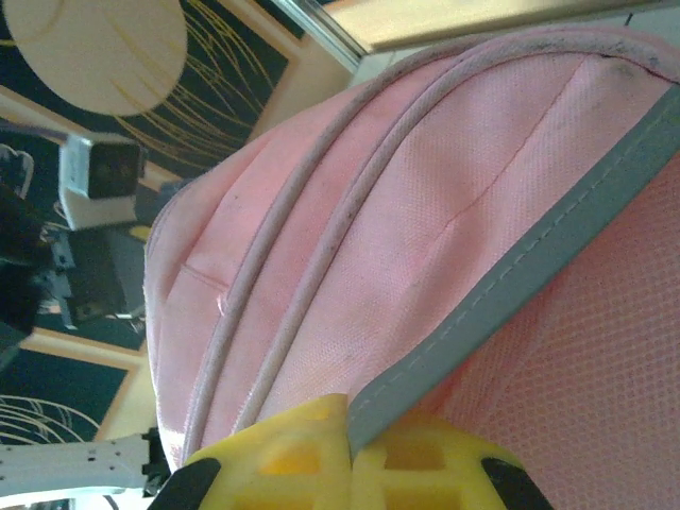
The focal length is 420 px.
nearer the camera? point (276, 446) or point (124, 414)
point (276, 446)
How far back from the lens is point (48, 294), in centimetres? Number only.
32.7
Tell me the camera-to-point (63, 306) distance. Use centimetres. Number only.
27.9
